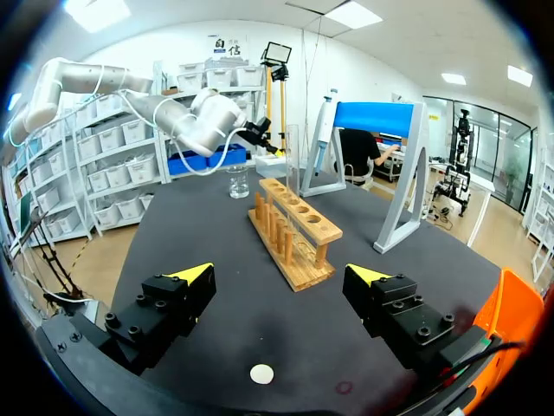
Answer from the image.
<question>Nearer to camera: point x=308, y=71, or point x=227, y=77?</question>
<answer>Point x=227, y=77</answer>
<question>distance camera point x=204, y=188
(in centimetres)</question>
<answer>62 centimeters</answer>
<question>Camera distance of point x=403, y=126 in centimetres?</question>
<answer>25 centimeters</answer>
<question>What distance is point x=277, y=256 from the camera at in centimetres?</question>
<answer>28 centimeters</answer>
